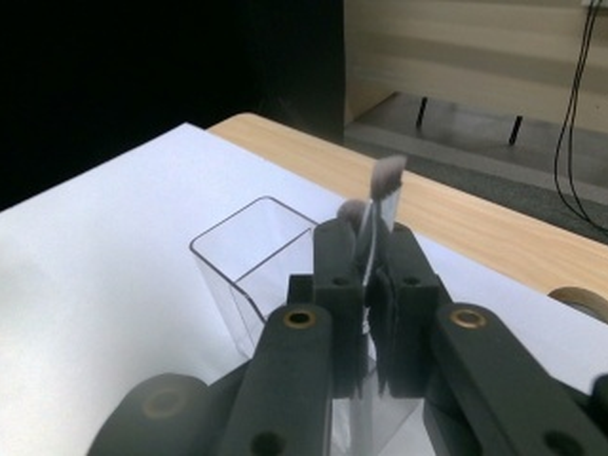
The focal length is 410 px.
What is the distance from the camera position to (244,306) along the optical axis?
8.55 inches

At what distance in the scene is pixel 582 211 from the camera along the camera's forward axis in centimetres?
128.9

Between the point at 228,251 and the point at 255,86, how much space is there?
0.94 m

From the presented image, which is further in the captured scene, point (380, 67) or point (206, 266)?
point (380, 67)

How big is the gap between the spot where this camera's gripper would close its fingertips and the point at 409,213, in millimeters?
323

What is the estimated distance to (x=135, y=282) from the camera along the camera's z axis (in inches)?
14.73

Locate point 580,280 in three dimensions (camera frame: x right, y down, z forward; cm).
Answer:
(22.5, 4.2, 32.3)

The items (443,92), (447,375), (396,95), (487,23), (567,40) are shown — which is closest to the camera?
(447,375)

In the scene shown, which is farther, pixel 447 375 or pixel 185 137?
pixel 185 137

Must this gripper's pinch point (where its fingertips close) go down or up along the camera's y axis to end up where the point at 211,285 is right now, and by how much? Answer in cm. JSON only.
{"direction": "down", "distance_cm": 2.9}

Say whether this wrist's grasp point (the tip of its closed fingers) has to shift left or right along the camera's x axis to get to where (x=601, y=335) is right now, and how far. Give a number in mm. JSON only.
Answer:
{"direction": "right", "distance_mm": 183}

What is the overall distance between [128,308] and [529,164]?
157.3cm

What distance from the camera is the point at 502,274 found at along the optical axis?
1.026ft

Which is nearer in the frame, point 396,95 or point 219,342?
point 219,342

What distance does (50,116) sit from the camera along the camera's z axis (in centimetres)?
80.2

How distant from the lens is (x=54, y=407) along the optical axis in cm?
29.0

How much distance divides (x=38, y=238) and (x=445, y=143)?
1.60 m

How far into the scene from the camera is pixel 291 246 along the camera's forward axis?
9.37 inches

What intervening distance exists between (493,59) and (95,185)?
1232 millimetres

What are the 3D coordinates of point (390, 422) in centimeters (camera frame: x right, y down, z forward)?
(4.9, 11.1, 23.2)

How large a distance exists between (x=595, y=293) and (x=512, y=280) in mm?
71

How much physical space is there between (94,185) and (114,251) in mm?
151

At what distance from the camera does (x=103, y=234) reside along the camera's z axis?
437 millimetres

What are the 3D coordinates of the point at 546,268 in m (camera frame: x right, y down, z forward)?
(0.205, 0.035, 0.338)

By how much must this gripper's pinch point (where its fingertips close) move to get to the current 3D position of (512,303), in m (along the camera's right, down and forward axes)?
(0.137, 0.048, 0.181)

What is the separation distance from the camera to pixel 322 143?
559mm

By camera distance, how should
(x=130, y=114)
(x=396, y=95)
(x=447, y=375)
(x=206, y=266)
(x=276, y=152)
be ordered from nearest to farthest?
(x=447, y=375) < (x=206, y=266) < (x=276, y=152) < (x=130, y=114) < (x=396, y=95)
